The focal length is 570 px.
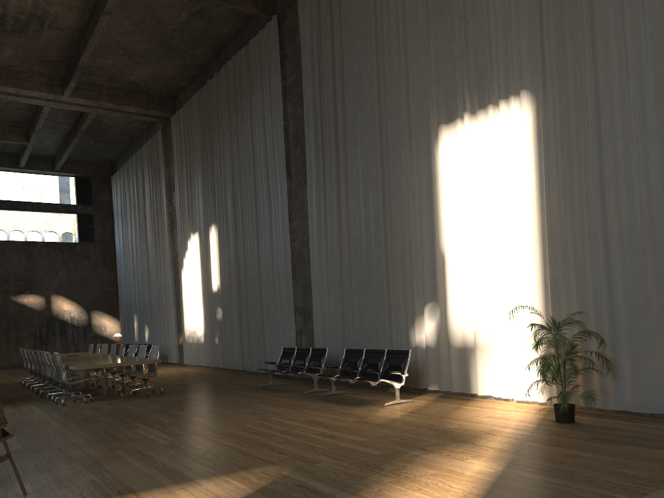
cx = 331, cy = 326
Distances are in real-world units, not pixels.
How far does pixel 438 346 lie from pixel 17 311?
22399mm

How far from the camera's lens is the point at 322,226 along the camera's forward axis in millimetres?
12212

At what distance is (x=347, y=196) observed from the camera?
1151 cm

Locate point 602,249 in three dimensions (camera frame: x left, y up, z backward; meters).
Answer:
(-3.36, 0.95, -7.10)

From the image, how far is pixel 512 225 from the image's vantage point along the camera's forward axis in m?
8.24

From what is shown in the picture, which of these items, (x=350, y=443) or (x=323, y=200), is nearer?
(x=350, y=443)

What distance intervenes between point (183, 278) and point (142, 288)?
476cm

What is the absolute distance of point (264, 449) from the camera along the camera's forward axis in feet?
20.5

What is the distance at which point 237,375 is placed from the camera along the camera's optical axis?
610 inches

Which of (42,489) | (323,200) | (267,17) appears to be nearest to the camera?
(42,489)

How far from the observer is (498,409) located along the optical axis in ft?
26.2

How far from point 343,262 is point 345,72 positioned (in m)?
3.77

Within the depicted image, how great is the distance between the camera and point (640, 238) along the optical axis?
6742 mm

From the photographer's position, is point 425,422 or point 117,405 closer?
point 425,422

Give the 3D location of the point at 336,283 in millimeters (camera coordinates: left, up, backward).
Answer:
(-89, 910, -12051)

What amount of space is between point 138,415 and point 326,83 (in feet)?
25.2

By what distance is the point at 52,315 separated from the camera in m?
26.2

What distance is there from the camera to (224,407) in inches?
376

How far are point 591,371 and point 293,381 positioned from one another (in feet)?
24.8

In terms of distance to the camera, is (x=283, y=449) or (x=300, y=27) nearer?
(x=283, y=449)

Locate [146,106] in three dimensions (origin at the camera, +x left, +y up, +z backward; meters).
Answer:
(6.30, 7.44, -19.33)

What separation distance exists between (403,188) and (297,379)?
14.0ft

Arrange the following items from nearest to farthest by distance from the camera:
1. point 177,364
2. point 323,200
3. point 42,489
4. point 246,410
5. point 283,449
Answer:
point 42,489 → point 283,449 → point 246,410 → point 323,200 → point 177,364
